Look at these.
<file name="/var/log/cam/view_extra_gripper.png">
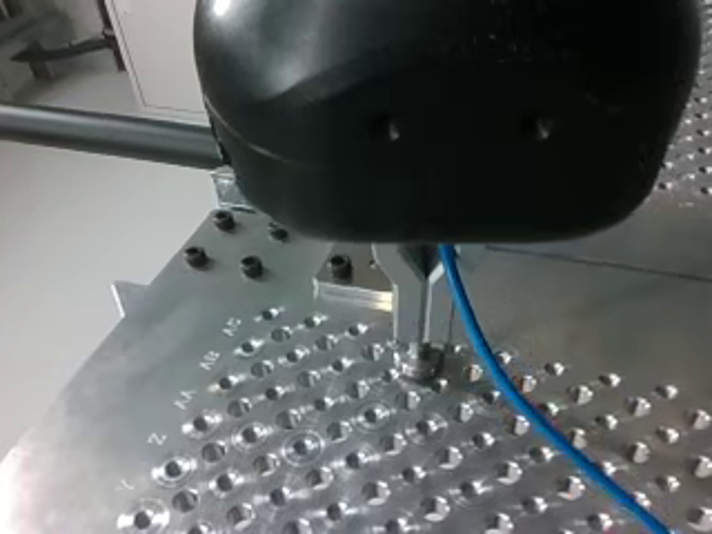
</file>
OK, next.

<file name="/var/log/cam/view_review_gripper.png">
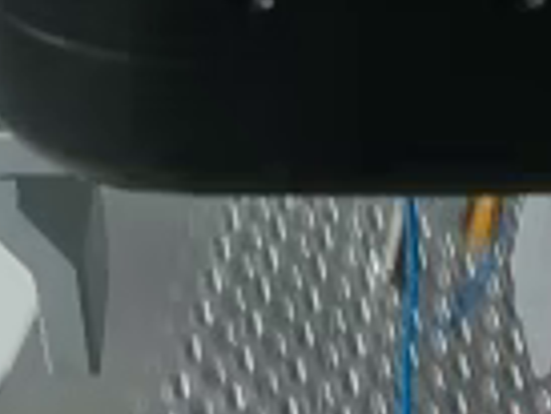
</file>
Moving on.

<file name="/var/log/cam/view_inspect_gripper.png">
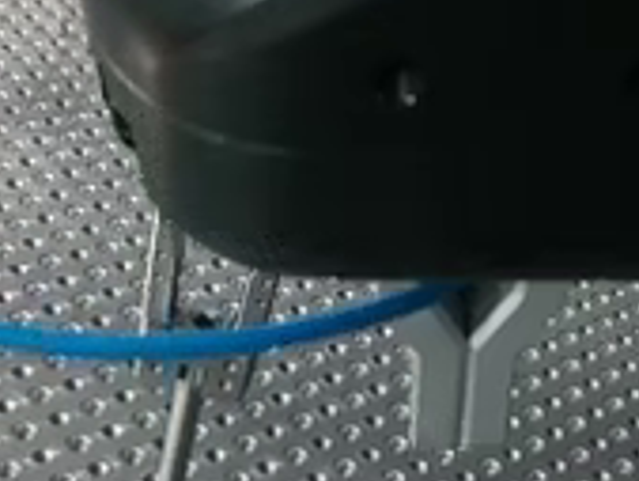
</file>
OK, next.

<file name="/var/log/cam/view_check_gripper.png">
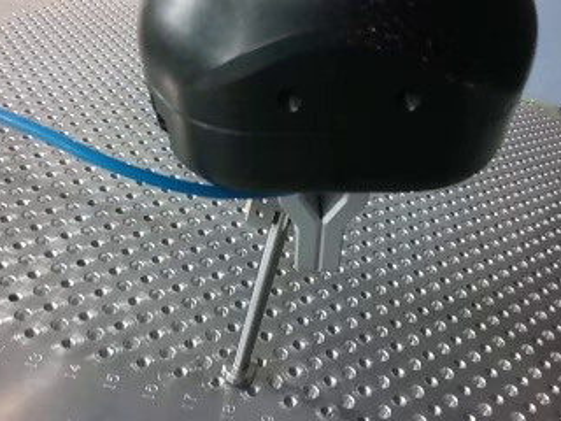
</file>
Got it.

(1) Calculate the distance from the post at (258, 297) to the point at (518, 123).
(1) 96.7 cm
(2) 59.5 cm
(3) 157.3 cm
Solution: 2
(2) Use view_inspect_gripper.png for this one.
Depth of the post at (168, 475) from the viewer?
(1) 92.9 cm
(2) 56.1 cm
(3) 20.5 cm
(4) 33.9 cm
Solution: 4
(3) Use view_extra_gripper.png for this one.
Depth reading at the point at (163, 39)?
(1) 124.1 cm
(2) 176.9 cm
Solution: 2
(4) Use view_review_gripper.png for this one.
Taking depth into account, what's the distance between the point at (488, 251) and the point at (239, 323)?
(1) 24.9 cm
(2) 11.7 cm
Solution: 2
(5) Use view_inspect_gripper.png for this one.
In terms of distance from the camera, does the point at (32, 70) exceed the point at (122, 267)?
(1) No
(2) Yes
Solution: 2
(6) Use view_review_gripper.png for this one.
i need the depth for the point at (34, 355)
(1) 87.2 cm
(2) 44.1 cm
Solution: 2
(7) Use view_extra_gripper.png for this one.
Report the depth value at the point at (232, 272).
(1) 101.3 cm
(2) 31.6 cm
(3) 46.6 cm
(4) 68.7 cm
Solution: 2
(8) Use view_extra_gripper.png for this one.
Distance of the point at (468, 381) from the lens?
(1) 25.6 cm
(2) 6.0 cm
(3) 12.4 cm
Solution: 1
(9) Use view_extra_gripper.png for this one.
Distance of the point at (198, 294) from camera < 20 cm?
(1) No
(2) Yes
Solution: 1
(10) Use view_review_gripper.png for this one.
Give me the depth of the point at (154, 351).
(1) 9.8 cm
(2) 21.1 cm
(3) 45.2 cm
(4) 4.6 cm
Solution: 3
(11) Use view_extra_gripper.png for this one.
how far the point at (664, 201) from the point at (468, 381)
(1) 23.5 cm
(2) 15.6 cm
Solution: 2
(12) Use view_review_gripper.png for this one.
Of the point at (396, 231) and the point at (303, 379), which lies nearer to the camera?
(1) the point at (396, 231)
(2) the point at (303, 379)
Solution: 2
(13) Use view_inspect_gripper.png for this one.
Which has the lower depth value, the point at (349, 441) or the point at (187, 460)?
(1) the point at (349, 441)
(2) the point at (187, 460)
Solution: 2
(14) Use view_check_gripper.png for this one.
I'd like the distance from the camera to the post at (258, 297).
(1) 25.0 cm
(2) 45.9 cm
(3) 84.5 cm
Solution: 1
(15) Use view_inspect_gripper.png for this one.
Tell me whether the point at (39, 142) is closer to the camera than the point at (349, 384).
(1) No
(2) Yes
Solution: 1
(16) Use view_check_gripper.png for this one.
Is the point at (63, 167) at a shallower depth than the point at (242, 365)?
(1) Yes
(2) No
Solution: 2
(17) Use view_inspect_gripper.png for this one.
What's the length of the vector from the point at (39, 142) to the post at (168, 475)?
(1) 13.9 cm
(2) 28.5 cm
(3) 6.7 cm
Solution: 2
